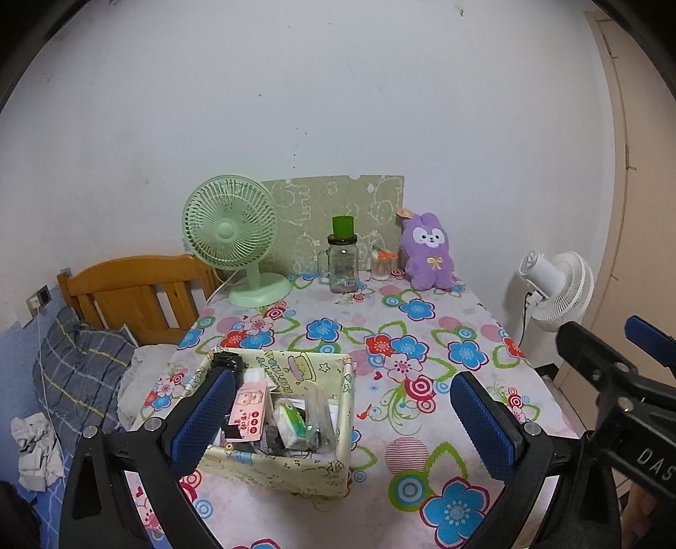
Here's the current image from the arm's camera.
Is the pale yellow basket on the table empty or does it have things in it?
It has things in it

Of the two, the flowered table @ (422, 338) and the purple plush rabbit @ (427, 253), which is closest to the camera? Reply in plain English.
The flowered table is closer.

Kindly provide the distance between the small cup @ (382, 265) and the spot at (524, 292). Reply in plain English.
Around 25.9 in, point to point.

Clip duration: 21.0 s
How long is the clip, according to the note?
The clip is 21.0 seconds long.

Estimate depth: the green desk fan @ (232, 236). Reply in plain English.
Estimated at 19.4 in.

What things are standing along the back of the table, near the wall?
Green fan, glass jar with a green lid, small container, purple plush toy

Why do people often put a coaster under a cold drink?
To keep moisture off the table

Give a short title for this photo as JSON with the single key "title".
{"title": "Flowery table in a bedroom corner"}

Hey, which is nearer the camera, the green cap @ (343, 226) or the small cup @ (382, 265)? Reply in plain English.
Looks like the green cap.

